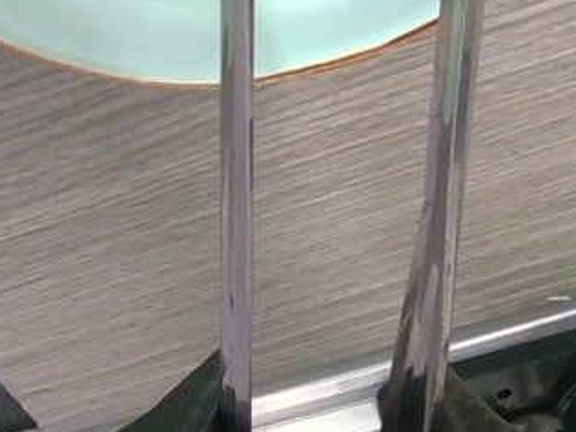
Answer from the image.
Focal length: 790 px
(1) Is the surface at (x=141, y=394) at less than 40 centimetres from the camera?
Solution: Yes
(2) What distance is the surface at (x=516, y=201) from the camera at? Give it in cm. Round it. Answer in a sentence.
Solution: The depth of the surface at (x=516, y=201) is 26 centimetres.
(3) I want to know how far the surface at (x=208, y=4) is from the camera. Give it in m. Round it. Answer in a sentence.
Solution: The distance between the lens and the surface at (x=208, y=4) is 0.19 metres.
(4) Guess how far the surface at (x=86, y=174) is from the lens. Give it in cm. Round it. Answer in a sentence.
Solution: The depth of the surface at (x=86, y=174) is 24 centimetres.
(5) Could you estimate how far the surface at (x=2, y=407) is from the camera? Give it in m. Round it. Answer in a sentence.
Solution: The depth of the surface at (x=2, y=407) is 0.32 metres.
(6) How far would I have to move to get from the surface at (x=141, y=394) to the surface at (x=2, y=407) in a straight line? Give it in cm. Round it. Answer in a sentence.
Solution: The distance of the surface at (x=141, y=394) from the surface at (x=2, y=407) is about 6 centimetres.
